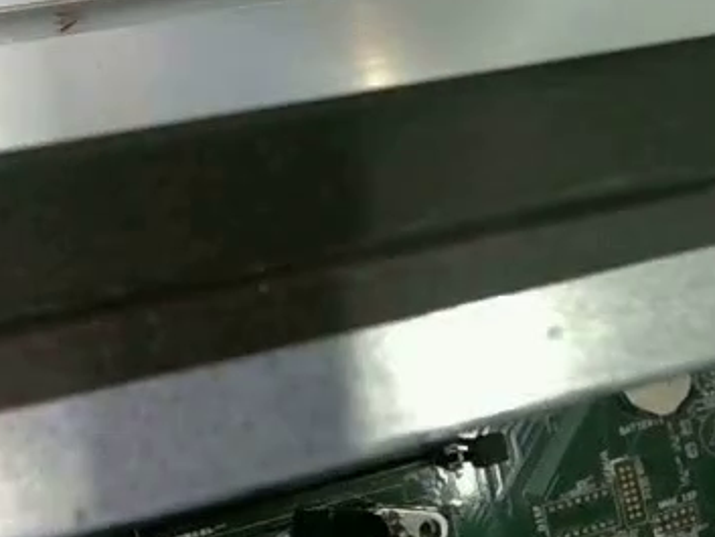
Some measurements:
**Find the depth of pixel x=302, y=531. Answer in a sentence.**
Along the camera's viewing axis, pixel x=302, y=531 is 140 millimeters out.

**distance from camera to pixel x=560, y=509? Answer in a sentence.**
In this image, the depth of pixel x=560, y=509 is roughly 208 millimeters.

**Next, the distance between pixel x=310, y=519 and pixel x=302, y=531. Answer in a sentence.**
Measured in 3D, the distance from pixel x=310, y=519 to pixel x=302, y=531 is 5 millimeters.

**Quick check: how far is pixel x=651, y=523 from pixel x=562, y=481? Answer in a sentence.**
The direct distance between pixel x=651, y=523 and pixel x=562, y=481 works out to 27 millimeters.

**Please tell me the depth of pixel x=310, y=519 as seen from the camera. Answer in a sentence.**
In this image, the depth of pixel x=310, y=519 is roughly 145 millimeters.

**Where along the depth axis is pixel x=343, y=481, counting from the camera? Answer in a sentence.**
The depth at pixel x=343, y=481 is 192 millimeters.

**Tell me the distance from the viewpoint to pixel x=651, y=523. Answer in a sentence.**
Pixel x=651, y=523 appears at a camera distance of 215 millimeters.

